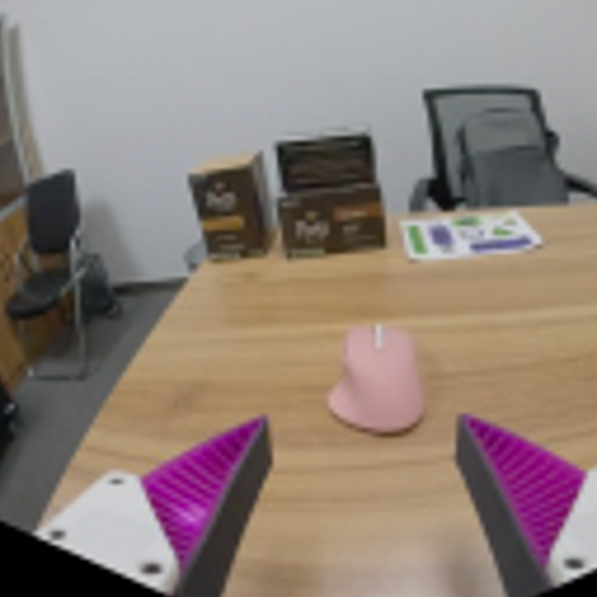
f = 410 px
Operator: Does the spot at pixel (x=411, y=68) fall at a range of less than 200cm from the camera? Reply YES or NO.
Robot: YES.
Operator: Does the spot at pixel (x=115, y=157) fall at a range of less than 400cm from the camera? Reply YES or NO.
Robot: YES.
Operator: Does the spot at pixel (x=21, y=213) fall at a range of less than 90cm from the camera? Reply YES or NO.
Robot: NO.
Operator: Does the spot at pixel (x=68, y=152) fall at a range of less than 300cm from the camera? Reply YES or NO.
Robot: YES.
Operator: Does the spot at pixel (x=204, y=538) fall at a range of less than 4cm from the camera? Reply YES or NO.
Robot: NO.
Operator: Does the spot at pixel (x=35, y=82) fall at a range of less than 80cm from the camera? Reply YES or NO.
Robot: NO.
